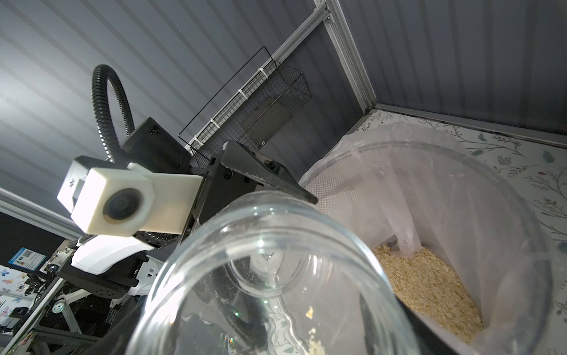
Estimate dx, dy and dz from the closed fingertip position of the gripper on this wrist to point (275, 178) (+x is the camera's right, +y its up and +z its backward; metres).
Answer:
(-0.001, 0.048, -0.051)

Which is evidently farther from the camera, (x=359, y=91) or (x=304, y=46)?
(x=359, y=91)

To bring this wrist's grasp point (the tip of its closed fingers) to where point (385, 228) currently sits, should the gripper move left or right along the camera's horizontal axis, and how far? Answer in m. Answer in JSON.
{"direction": "right", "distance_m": 0.219}

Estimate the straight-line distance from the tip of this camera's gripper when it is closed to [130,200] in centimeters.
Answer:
9.3

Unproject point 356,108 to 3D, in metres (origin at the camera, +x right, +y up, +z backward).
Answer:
(0.334, 0.252, -0.812)

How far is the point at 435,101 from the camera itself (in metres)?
0.572

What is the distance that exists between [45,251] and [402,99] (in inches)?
49.02

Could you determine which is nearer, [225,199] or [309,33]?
[225,199]

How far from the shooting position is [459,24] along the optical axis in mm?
396

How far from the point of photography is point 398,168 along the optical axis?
0.942ft

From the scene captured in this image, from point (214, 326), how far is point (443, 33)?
2.051 feet

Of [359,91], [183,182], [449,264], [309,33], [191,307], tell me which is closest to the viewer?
[191,307]

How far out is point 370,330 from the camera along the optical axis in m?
0.062

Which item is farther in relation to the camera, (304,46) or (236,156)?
(304,46)

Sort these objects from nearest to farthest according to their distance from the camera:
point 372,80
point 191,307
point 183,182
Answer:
1. point 191,307
2. point 183,182
3. point 372,80

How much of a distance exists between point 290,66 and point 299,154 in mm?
297

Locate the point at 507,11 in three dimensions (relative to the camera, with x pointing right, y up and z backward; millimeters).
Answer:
(390, 252, -332)

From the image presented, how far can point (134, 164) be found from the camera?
0.131m

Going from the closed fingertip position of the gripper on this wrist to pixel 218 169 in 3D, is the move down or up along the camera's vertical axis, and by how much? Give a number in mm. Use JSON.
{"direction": "up", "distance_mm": 54}

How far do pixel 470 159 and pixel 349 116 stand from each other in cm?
65.5

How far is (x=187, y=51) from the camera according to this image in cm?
54.7

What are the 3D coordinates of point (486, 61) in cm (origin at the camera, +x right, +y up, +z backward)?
(43.2, 21.3, -40.3)

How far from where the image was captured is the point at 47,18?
438 millimetres

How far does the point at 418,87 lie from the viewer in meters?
0.582

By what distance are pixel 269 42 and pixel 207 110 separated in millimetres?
272

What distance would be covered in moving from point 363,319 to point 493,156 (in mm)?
595

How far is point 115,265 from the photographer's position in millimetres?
387
